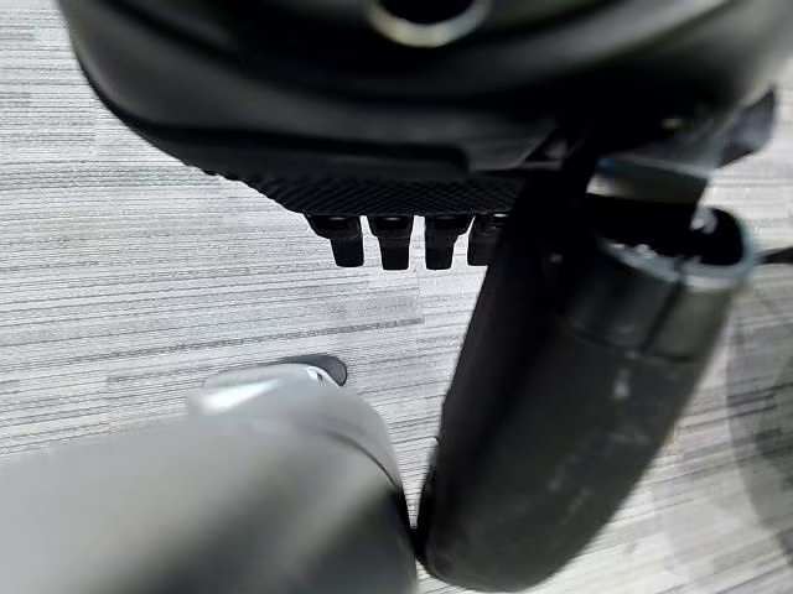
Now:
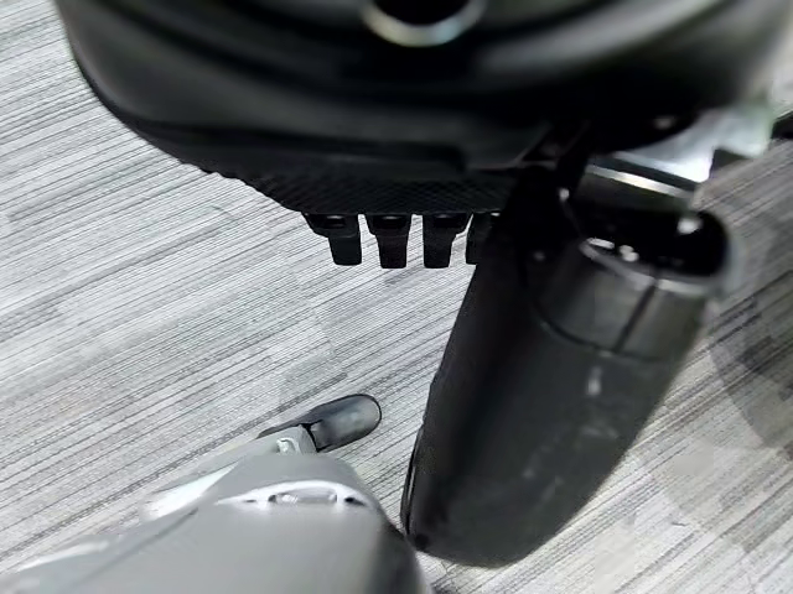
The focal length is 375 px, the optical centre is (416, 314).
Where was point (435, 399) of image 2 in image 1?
on the gripper
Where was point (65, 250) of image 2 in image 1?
hidden
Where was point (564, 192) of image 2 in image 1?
on the gripper
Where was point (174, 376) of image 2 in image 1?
[287, 265]
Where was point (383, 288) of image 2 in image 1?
hidden
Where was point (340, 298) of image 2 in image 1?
hidden
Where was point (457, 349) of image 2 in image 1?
on the gripper
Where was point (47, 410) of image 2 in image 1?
[175, 251]
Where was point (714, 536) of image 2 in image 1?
out of view
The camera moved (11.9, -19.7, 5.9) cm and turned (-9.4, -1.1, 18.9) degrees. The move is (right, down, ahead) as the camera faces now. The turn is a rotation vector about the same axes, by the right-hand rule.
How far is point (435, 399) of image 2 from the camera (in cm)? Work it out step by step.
Same point in image 1: it moves with the camera, so can't triangulate
Depth: about 7.8 cm
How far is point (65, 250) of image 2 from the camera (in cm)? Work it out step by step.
Same point in image 1: hidden, so can't triangulate
Depth: about 53.0 cm
